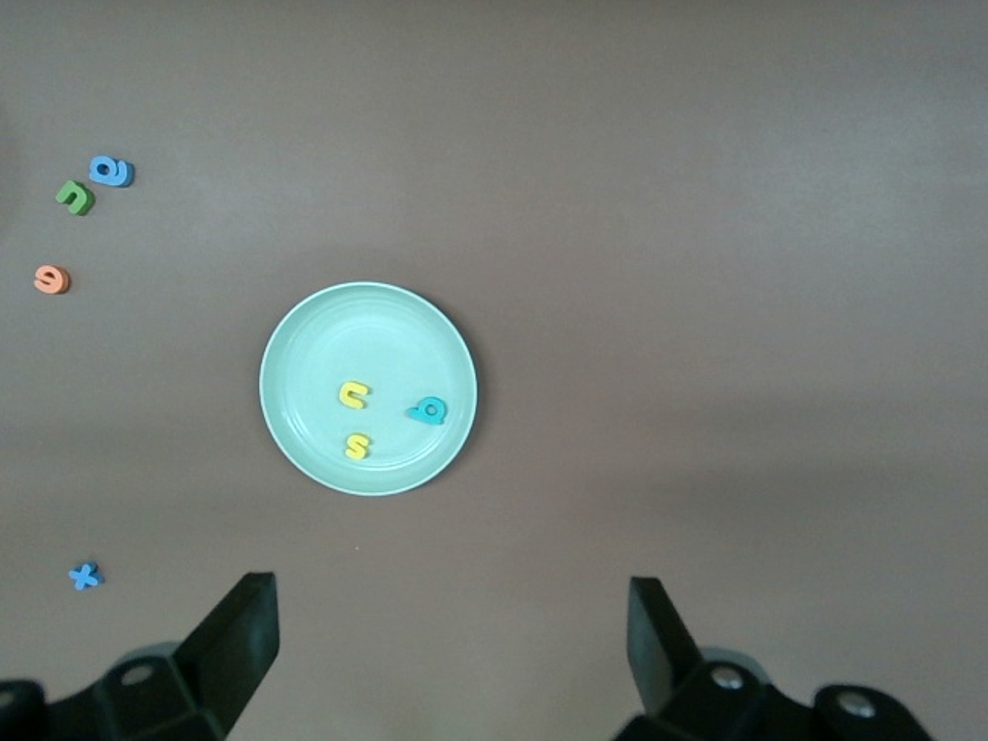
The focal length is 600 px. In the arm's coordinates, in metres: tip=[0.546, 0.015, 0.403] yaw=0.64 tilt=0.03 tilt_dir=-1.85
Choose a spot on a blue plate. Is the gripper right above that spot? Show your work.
Blue plate: pixel (378, 440)
Where the gripper would land: (492, 378)
Offset right in the image ≈ -0.110 m
Offset up in the image ≈ -0.059 m
Image right, in the arm's axes = (cos(yaw), sin(yaw)) = (cos(0.64), sin(0.64)) = (0.802, 0.597)
Image up, in the arm's axes = (-sin(yaw), cos(yaw)) = (-0.597, 0.802)
Move = offset right × image right + offset up × image up = -0.110 × (0.802, 0.597) + (-0.059) × (-0.597, 0.802) = (-0.053, -0.113) m
New position = tip + move = (0.546, 0.015) + (-0.053, -0.113) = (0.493, -0.098) m
Distance to move = √((-0.053)² + (-0.113)²) = 0.125 m
Lined up (within 0.02 m)? 0.125 ≥ 0.02, so no
